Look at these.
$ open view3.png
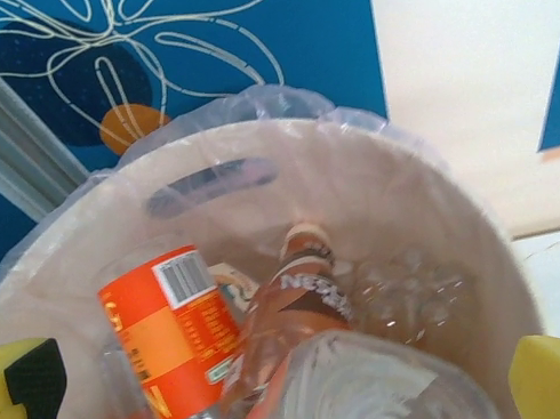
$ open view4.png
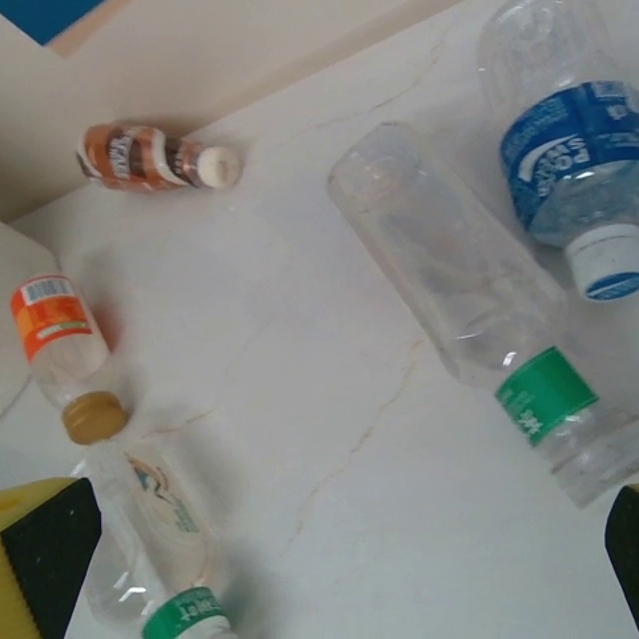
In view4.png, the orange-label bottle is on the left.
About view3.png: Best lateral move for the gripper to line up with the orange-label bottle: left.
